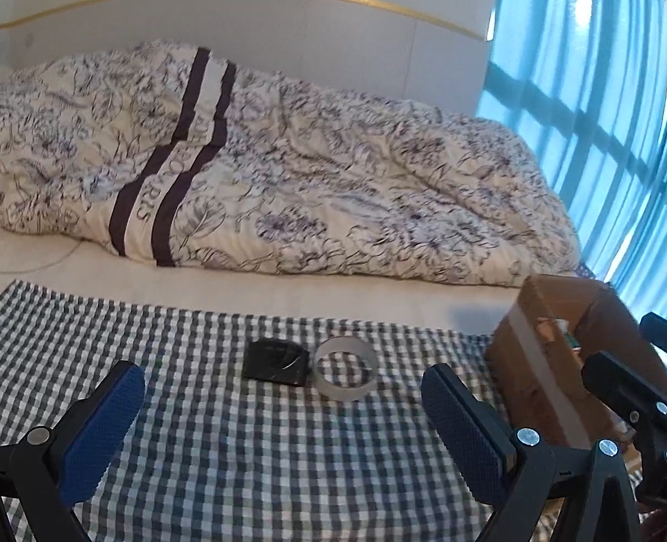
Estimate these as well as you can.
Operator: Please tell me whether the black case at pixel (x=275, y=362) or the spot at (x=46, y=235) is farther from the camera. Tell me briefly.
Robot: That's the spot at (x=46, y=235).
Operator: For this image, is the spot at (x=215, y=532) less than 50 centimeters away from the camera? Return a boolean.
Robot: True
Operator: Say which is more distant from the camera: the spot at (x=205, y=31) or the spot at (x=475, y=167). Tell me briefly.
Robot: The spot at (x=205, y=31), it's more distant.
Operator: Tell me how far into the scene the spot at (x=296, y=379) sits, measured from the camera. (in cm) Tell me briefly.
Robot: I'd estimate 37.6 centimeters.
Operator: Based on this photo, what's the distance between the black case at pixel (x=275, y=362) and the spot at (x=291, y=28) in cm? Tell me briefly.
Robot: Roughly 112.1 centimeters.
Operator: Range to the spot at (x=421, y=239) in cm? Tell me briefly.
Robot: Roughly 58.0 centimeters from the viewpoint.
